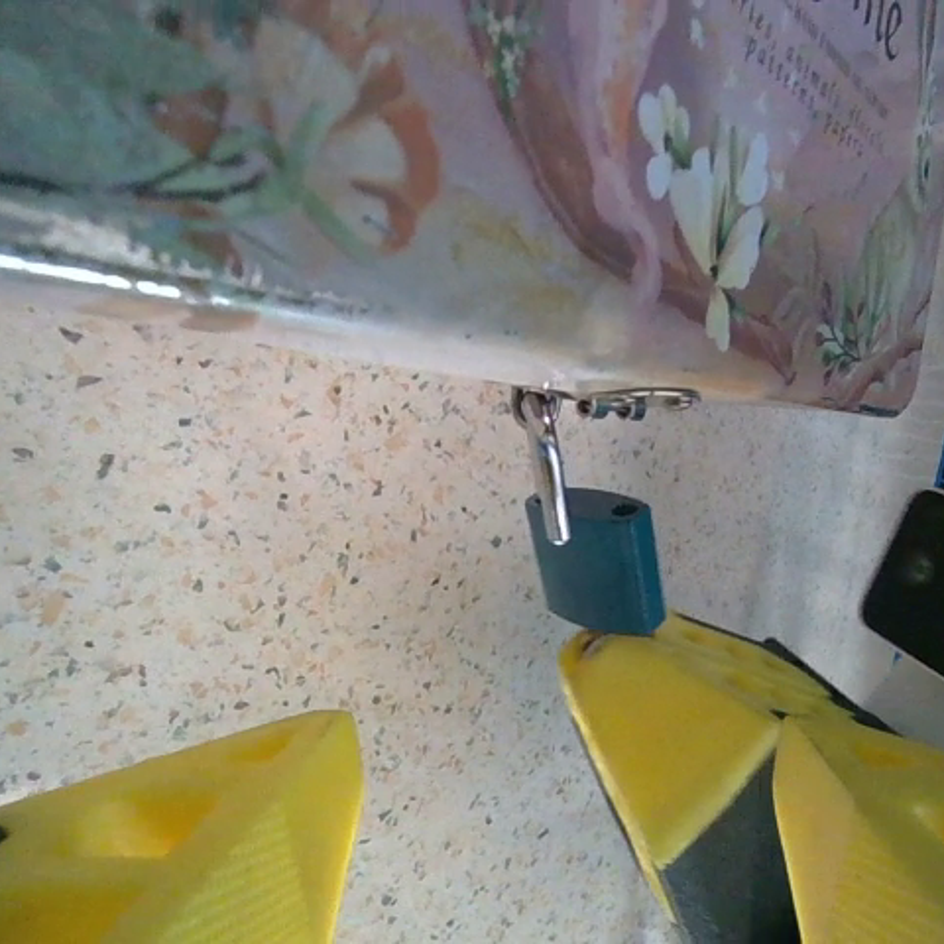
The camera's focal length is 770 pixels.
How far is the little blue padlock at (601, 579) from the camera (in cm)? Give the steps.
Actual size ≈ 2.8 cm
Edges: (583, 487), (612, 632)
Size in the image = √((612 − 583)² + (632 − 487)²) = 148 px
Depth = focal length × actual size / size in the image = 770 × 2.8 / 148 = 14.6 cm
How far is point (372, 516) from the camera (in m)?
0.175
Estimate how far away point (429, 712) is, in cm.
20.1
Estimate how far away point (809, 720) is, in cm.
8.5
